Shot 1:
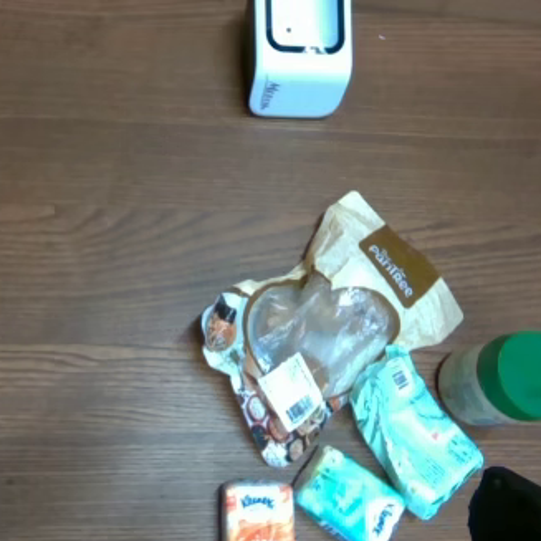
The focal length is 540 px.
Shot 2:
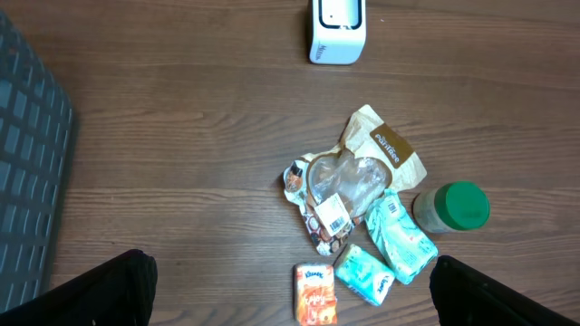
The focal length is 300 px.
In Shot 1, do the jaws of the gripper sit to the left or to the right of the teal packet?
left
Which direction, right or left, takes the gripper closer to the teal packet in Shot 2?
right
